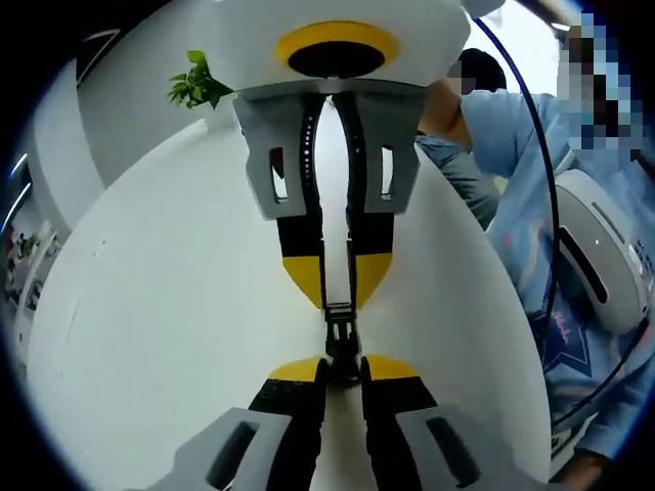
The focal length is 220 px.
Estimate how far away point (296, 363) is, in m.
0.097
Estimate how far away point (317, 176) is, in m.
0.281
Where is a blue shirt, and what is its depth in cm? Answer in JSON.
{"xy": [494, 137], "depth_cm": 19.3}
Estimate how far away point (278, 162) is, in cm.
9.4
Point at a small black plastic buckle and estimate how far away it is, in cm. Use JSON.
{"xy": [342, 343], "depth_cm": 13.1}
